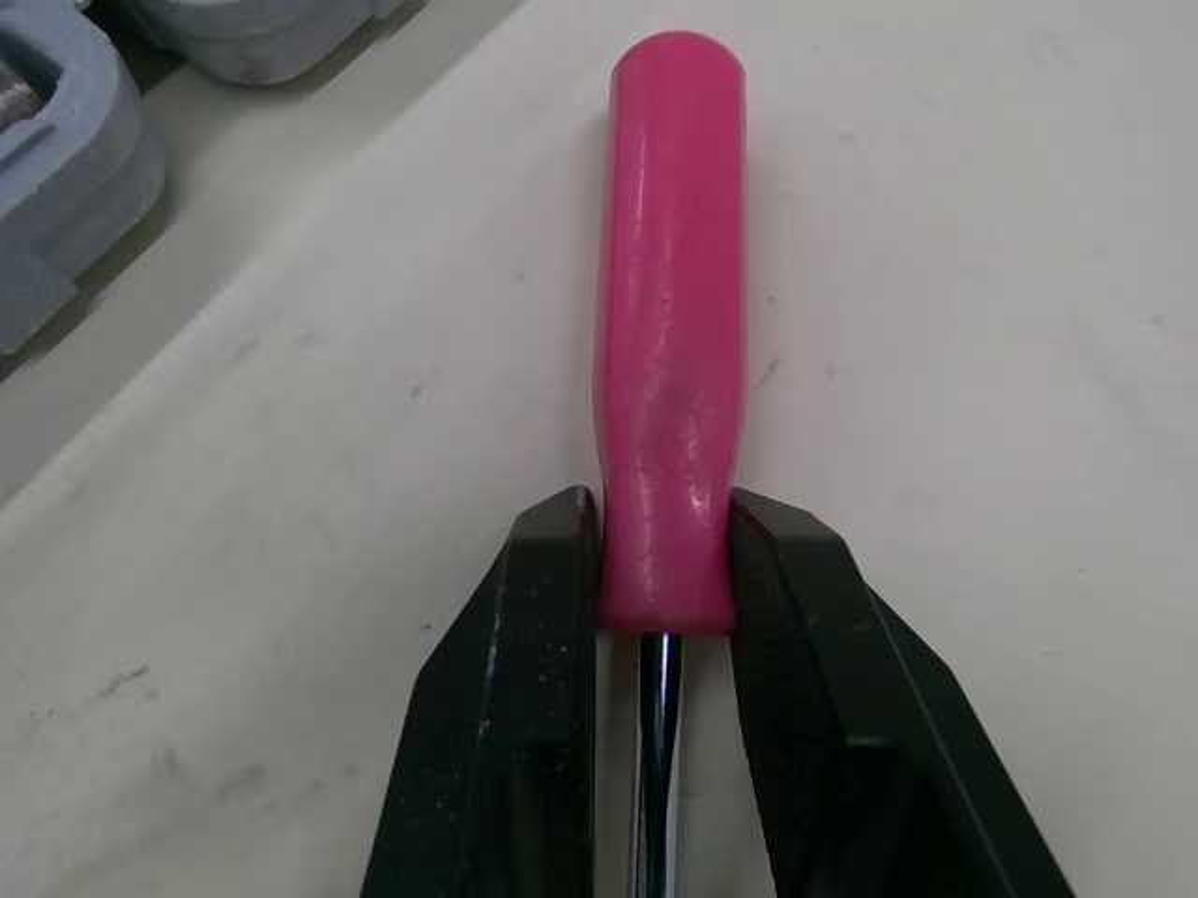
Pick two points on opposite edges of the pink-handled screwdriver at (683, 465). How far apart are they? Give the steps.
Real span ~ 1.7 cm
Opposite edges: (601, 462), (732, 467)
Apparent span = sqrt((732 - 601)**2 + (467 - 462)**2) = 131 px
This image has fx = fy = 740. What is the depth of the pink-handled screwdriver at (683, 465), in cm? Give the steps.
Distance = focal length * real span / apparent span = 740 * 1.7 / 131 = 9.6 cm
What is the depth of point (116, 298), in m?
0.109
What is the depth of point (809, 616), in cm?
6.7
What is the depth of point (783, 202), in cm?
11.8
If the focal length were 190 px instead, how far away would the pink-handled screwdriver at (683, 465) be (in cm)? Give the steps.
Distance = focal length * real span / apparent span = 190 * 1.7 / 131 = 2.5 cm
